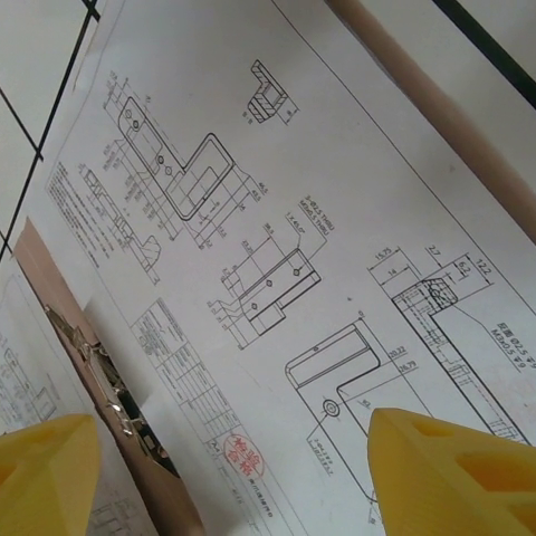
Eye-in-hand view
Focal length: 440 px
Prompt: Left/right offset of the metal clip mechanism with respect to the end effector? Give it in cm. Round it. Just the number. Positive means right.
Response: -6

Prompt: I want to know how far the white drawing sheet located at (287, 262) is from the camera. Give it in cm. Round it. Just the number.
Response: 18

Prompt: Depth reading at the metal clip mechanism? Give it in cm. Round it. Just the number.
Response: 29

